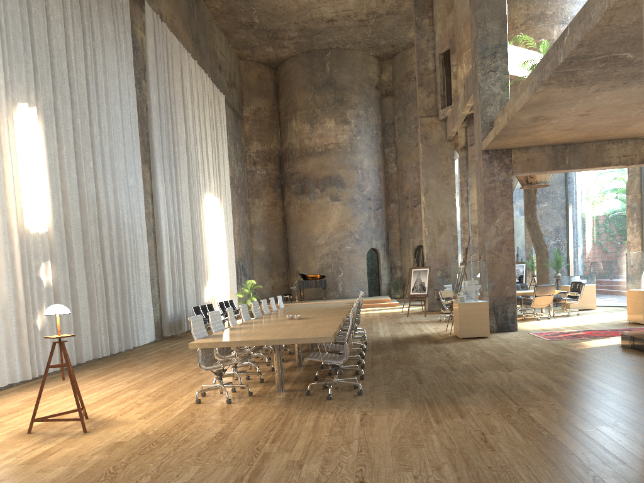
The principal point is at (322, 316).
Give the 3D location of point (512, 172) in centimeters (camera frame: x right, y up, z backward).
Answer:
(399, 301, -1159)

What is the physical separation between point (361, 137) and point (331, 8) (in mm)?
5741

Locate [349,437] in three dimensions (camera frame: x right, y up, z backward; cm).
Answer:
(24, -105, -481)

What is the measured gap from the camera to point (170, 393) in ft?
23.8

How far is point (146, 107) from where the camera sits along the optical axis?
46.7 feet

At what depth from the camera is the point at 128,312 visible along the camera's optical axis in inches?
474

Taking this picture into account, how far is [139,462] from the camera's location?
4455 mm

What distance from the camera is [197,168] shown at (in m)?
17.6

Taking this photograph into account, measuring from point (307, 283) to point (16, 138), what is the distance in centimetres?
1614

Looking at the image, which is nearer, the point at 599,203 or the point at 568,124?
the point at 568,124

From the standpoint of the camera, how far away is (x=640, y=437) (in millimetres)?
4352

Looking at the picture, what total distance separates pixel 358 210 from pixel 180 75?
1092 cm

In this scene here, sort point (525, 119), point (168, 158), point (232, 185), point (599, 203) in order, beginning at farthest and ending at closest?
point (599, 203), point (232, 185), point (168, 158), point (525, 119)

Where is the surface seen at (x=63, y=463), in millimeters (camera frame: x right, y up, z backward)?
(-2126, -1210, -4552)

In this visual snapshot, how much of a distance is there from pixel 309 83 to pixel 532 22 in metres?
13.0

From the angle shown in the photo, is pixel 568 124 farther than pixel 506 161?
No

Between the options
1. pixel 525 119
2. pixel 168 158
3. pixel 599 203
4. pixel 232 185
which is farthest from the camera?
pixel 599 203

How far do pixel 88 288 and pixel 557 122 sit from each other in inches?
358

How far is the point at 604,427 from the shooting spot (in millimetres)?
4671

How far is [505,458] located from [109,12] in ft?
41.3

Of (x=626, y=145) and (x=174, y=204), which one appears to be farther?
(x=174, y=204)

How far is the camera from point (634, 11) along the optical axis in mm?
5480

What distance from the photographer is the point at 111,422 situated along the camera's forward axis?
229 inches
